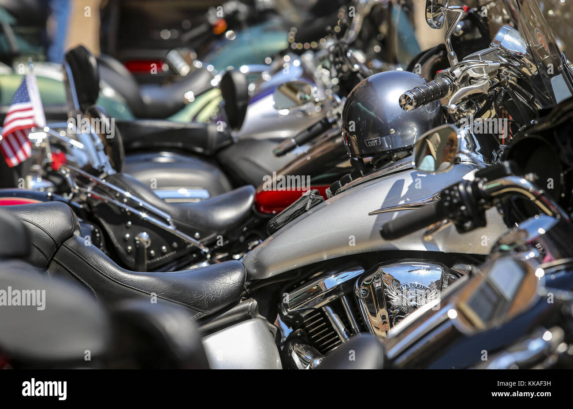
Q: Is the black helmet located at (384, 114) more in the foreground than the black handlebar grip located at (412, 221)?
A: No
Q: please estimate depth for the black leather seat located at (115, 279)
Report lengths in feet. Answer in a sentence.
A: In camera coordinates, the black leather seat located at (115, 279) has a depth of 6.3 ft.
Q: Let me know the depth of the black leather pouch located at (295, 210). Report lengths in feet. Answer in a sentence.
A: Seen from the camera, the black leather pouch located at (295, 210) lies at a depth of 6.9 ft.
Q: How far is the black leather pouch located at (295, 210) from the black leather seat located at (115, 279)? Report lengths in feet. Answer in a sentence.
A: The distance separating the black leather pouch located at (295, 210) and the black leather seat located at (115, 279) is roughly 1.5 ft.
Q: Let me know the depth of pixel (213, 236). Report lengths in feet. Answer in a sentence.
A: The estimated depth of pixel (213, 236) from the camera is 8.6 ft.
